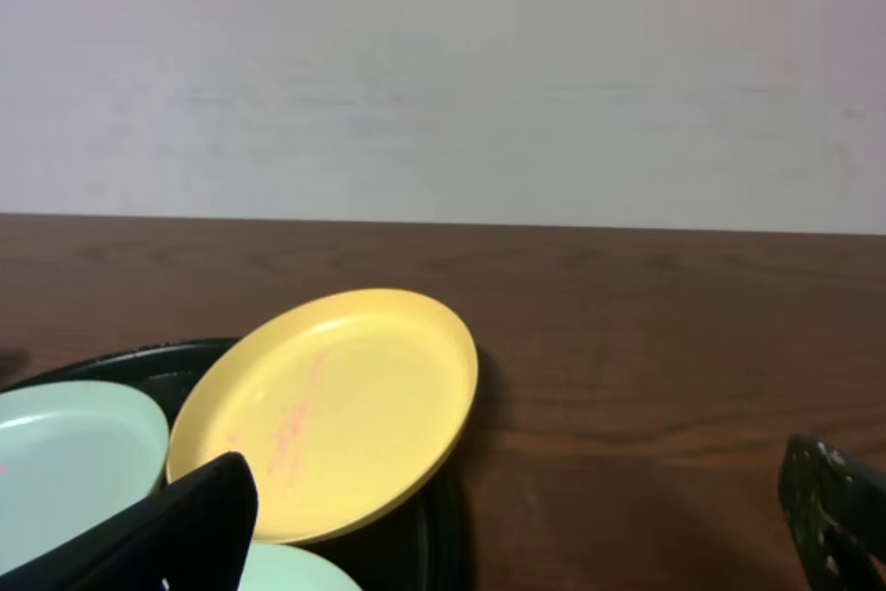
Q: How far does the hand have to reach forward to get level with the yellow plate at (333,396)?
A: 21.3 cm
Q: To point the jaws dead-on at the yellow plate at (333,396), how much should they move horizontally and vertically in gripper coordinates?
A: Left by 11.0 cm, down by 13.3 cm
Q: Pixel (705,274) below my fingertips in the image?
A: No
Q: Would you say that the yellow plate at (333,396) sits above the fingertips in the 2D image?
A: Yes
